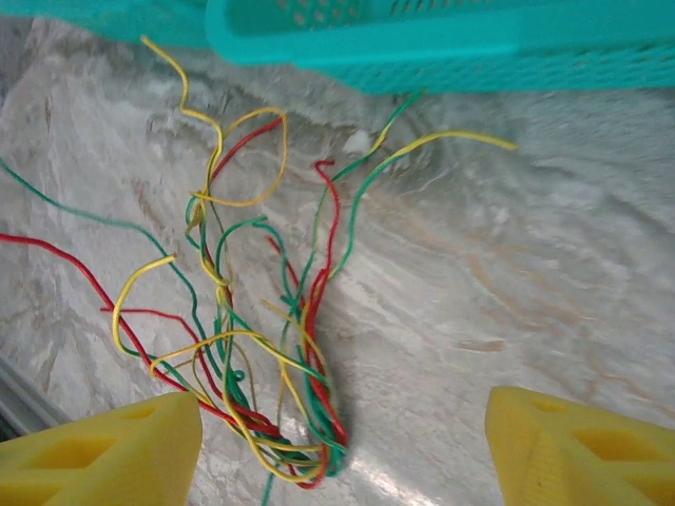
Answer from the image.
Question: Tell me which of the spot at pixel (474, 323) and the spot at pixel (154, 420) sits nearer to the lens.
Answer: The spot at pixel (154, 420).

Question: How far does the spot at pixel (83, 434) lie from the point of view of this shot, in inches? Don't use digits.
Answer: Three inches.

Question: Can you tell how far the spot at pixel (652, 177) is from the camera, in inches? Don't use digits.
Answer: Eight inches.

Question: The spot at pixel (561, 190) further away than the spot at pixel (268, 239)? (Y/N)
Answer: N.

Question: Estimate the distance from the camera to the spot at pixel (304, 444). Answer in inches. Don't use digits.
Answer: Ten inches.

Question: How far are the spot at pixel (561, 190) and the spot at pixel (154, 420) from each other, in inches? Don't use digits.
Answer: Eight inches.

